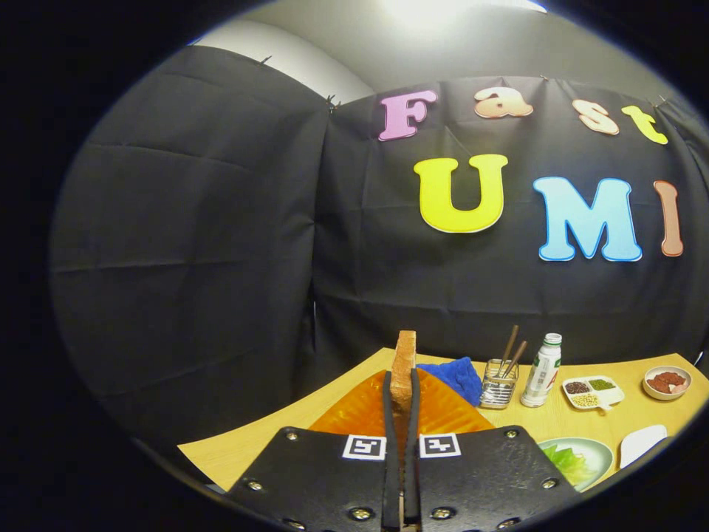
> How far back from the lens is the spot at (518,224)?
Looks like 57.3 centimetres.
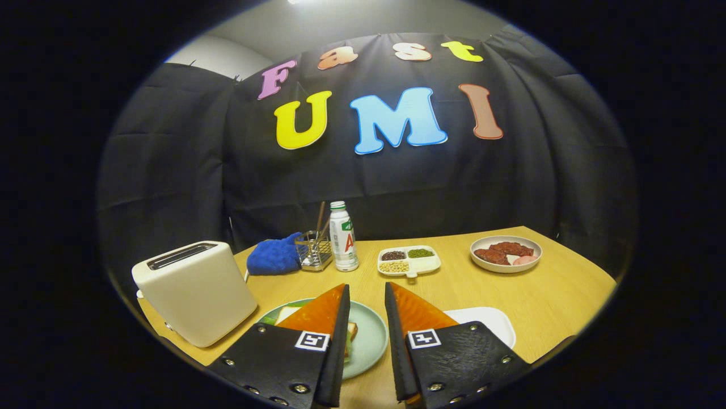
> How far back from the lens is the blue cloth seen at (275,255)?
Looks like 46.3 centimetres.
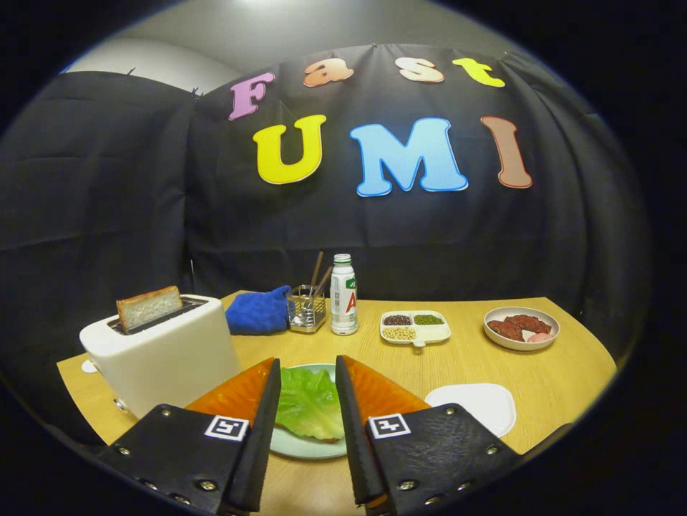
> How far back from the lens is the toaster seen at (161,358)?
Looks like 18.1 centimetres.
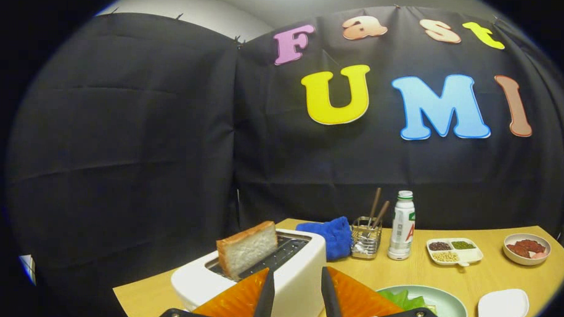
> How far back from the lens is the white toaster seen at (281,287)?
Looks like 15.5 centimetres.
